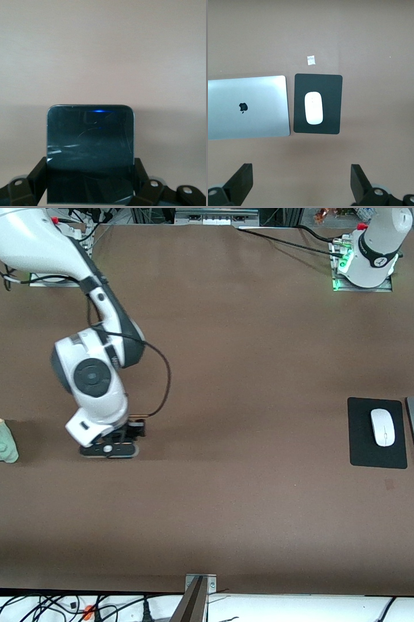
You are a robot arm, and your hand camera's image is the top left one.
1. Looking at this photo, what's the depth of the phone at (x=90, y=150)? Reply in plain English.
13.9cm from the camera.
2. From the camera, how far is the spot at (x=84, y=39)? Reply in plain English.
The camera is 24.0cm from the spot at (x=84, y=39).
3. The spot at (x=142, y=37) — depth? Reply in plain English.
Roughly 24.7cm from the viewpoint.
4. Can you see whether the spot at (x=89, y=199) or the spot at (x=68, y=11) is farther from the camera? Reply in plain English.
The spot at (x=68, y=11), by depth.
5. In this picture, how far from the camera is the spot at (x=69, y=90)? Reply in plain English.
That's 24.4cm.
6. Is the spot at (x=97, y=175) further back in the scene than the spot at (x=192, y=74)?
no
7. How far do you reckon the phone at (x=90, y=150) is from the spot at (x=89, y=199)? Reply in plain English.
My estimate is 4.1cm.
